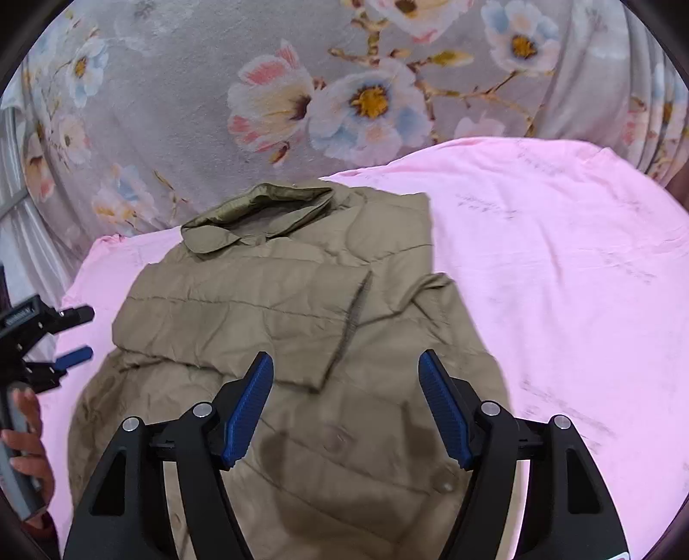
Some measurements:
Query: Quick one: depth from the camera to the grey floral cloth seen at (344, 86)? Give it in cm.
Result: about 34.8 cm
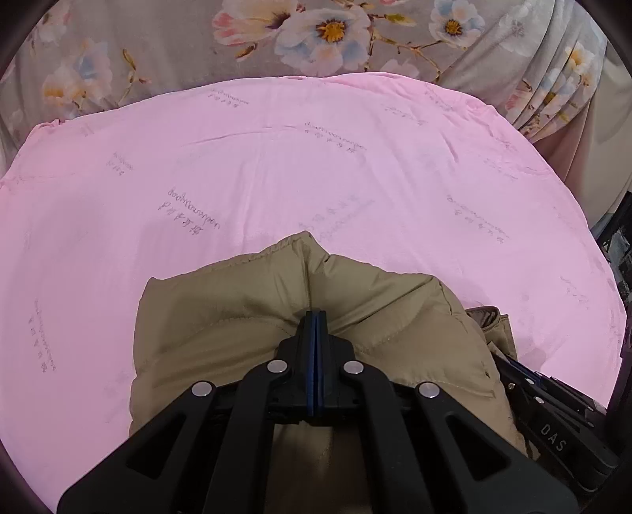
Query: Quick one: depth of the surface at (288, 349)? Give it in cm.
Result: about 9.3 cm
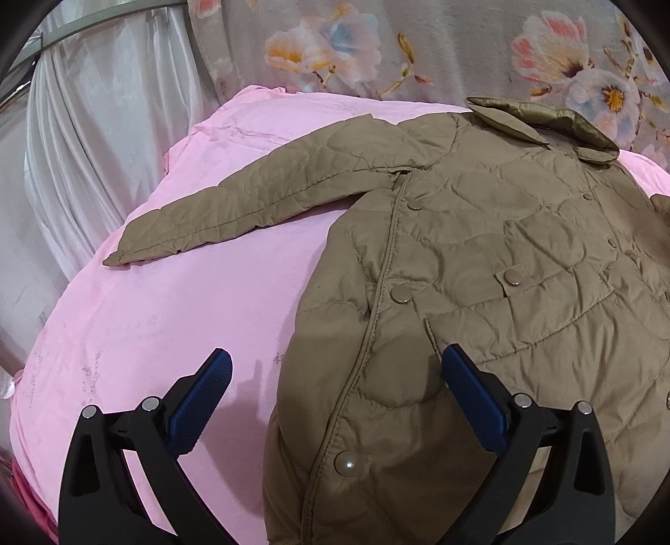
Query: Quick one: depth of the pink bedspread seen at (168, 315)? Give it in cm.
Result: about 19.1 cm
